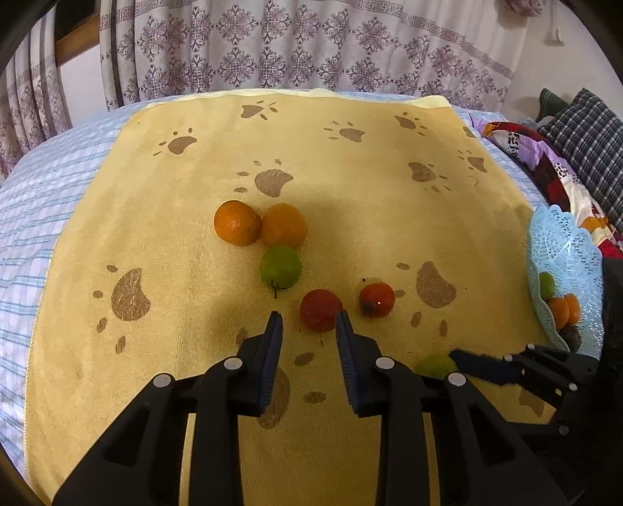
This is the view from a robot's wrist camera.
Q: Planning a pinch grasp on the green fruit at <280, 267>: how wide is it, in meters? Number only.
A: 0.029
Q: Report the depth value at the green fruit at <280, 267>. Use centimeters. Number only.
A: 15.8
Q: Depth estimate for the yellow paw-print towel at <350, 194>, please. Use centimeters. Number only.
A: 23.5
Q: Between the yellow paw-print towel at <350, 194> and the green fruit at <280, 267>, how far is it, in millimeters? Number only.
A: 121
